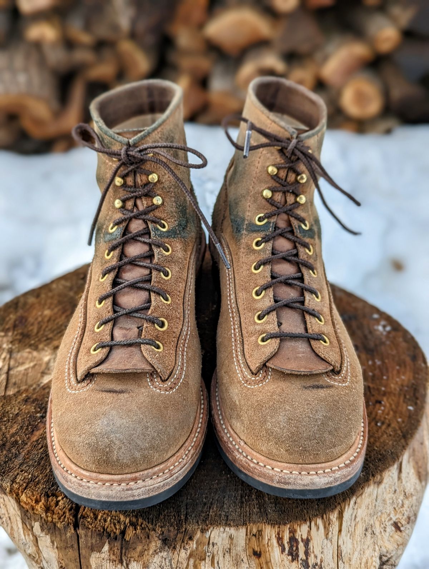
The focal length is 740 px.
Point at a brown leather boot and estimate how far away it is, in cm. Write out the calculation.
Location: (133, 316)
Endpoints: (119, 507), (149, 84)
Size in the image = √((149 − 119)² + (507 − 84)²) = 424 px
Real size ≈ 28.0 cm
Depth = focal length × real size / size in the image = 740 × 28.0 / 424 = 48.9 cm
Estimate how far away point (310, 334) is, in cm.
48.2
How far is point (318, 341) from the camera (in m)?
0.483
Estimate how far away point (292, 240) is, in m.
0.522
